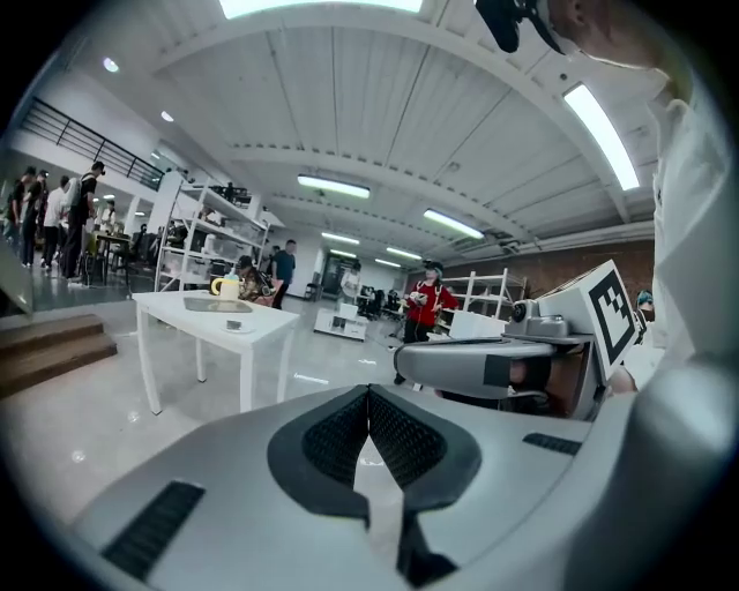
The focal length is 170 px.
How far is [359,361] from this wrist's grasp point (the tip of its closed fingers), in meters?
2.442

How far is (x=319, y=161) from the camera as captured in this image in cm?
214.4

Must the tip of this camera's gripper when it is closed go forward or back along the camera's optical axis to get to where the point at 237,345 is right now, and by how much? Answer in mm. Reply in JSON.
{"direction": "forward", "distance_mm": 418}

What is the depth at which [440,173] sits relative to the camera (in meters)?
2.070

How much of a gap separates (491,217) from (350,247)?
12.881ft

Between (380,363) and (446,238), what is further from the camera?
(446,238)

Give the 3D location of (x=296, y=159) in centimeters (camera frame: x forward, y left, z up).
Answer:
(210.7, 110.3, 208.8)

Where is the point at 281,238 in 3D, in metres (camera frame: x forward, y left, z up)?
(5.375, 2.992, 2.022)

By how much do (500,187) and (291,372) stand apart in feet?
11.829

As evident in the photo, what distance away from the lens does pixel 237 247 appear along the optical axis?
8.113ft

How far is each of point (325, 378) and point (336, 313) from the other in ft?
5.246

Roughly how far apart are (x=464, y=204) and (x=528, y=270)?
191.4cm

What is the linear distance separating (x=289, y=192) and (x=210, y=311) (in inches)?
159.19

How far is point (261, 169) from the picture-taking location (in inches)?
103.49

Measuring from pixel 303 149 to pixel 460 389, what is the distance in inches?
126.53

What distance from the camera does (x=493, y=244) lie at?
3147 millimetres

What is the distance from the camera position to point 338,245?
5.324 m

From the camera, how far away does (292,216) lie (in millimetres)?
4917

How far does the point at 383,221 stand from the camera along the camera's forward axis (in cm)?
419.9

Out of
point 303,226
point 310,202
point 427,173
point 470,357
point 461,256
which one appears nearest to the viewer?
point 470,357

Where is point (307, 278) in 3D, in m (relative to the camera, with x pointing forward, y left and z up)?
(5.428, 1.991, 0.614)

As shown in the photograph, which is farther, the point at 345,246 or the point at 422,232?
the point at 345,246

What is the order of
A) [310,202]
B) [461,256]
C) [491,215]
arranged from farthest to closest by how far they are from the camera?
1. [461,256]
2. [310,202]
3. [491,215]

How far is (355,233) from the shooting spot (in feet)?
17.305

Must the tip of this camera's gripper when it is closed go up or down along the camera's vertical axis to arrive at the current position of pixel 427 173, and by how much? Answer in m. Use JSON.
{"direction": "up", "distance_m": 1.871}

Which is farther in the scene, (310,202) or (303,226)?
(303,226)

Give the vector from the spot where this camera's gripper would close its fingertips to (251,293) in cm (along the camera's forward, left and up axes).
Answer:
(206.6, 167.0, 10.9)
